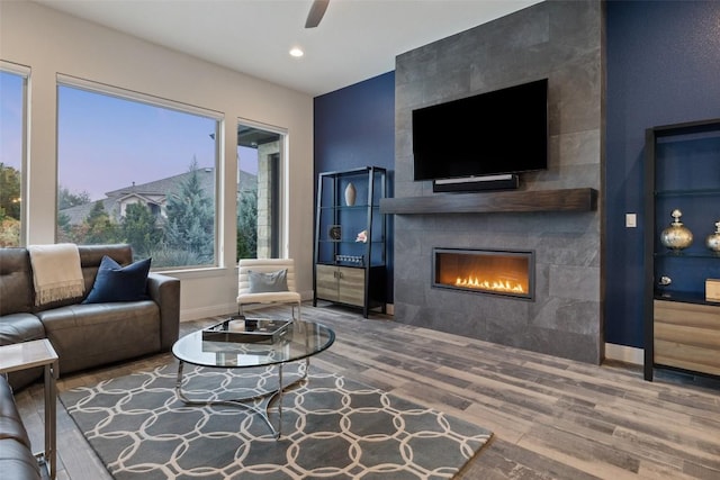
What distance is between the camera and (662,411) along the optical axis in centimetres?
235

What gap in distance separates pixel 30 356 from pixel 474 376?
260 cm

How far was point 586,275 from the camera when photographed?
3.21 m

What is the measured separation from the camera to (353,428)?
83.6 inches

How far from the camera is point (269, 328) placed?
2.64 metres

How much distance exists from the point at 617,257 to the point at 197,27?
4.38 metres

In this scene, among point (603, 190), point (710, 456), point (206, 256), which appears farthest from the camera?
point (206, 256)

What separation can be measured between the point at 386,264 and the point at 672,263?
9.31ft

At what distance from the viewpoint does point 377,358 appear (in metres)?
3.28

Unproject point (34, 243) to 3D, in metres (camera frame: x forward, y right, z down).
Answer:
(3.44, -2.86, 0.03)

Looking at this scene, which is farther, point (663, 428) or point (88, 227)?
point (88, 227)

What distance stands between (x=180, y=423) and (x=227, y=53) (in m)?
3.85

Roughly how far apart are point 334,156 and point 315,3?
3112mm

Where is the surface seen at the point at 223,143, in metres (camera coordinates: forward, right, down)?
(4.82, -1.68, -1.19)

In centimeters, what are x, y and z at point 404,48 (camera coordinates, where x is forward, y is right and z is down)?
(430, 49, -210)

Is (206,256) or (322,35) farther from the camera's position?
(206,256)

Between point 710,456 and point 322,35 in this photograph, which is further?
point 322,35

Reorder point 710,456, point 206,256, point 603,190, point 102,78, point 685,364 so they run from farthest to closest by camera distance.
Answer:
point 206,256 → point 102,78 → point 603,190 → point 685,364 → point 710,456

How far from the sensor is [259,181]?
5.39 meters

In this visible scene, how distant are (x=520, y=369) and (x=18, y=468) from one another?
9.73 ft

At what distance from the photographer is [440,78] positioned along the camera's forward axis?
4.10 metres

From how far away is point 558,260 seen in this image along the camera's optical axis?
11.0 feet

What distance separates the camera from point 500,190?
3.64 m
